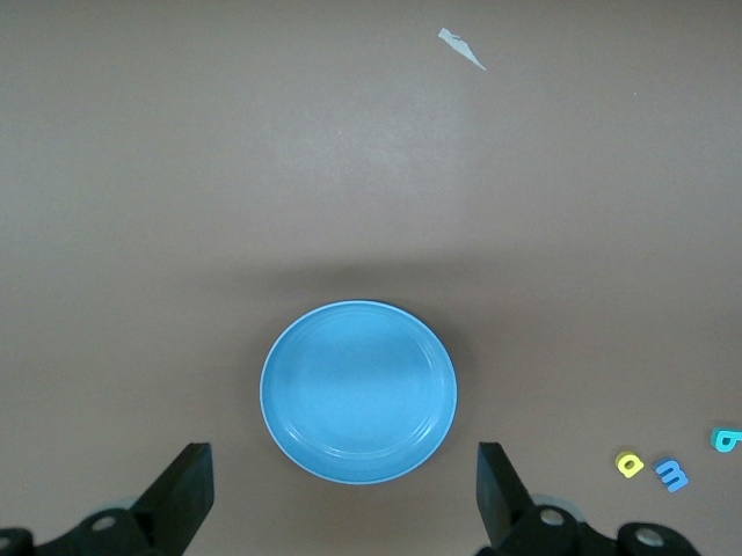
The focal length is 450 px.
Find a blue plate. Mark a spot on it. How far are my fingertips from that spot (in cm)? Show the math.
Where the fingertips would meet: pixel (346, 452), depth ≈ 16.4 cm
Blue plate: pixel (359, 379), depth ≈ 46.6 cm
Ahead = object depth - fingertip depth = 46.6 - 16.4 = 30.2 cm
Right of the fingertips ≈ -0.5 cm
Down from the fingertips ≈ 3.8 cm
Distance = √(ahead² + right² + down²) = √(30.2² + (-0.5)² + 3.8²) = 30.4 cm
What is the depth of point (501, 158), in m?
0.432
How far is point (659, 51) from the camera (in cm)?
41.4
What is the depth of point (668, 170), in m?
0.435
